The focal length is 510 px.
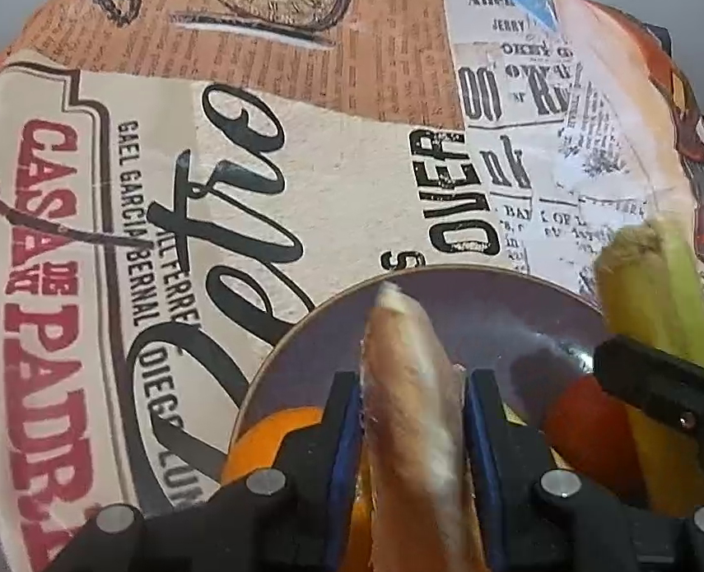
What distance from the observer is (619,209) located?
12.34 inches

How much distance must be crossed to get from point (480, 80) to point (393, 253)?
0.194 m

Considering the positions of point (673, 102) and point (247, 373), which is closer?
point (247, 373)

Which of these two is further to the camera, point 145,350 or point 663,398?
point 145,350

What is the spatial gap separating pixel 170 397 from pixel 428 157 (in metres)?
0.226

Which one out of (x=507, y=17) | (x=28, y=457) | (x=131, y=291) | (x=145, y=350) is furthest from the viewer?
(x=507, y=17)

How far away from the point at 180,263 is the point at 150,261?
1.7 cm

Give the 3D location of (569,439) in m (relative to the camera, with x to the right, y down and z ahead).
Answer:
(0.081, 0.059, 0.173)

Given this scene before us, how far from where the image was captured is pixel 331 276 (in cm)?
25.8

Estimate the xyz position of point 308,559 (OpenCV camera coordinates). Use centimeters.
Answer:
(-0.8, 4.2, 6.9)

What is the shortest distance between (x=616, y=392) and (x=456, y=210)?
0.183 m

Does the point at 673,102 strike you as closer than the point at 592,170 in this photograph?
No

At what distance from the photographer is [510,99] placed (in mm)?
362

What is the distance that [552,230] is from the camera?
29.8cm

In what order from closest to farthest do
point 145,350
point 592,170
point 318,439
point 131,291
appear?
1. point 318,439
2. point 145,350
3. point 131,291
4. point 592,170

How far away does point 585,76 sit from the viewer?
363 mm

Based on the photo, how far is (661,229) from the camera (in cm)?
12.3

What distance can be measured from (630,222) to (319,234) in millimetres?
213

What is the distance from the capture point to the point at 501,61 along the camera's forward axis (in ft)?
1.245

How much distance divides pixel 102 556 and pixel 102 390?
0.144 metres

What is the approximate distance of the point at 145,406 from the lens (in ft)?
0.614

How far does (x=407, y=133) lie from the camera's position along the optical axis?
0.337m

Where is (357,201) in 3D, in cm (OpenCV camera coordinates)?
(0.3, -5.0, 29.4)
